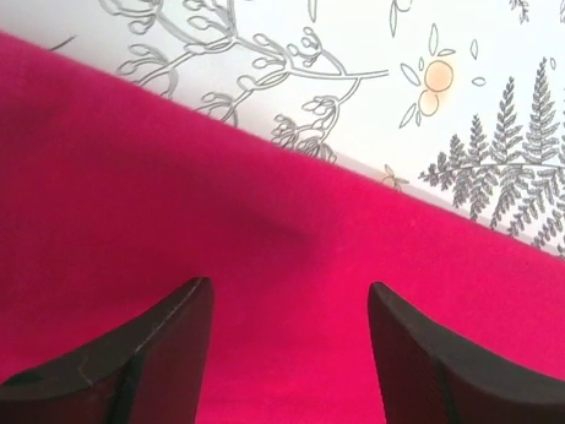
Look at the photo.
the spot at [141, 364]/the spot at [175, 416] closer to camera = spot at [141, 364]
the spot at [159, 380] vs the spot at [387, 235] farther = spot at [387, 235]
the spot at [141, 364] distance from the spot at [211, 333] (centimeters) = 8.5
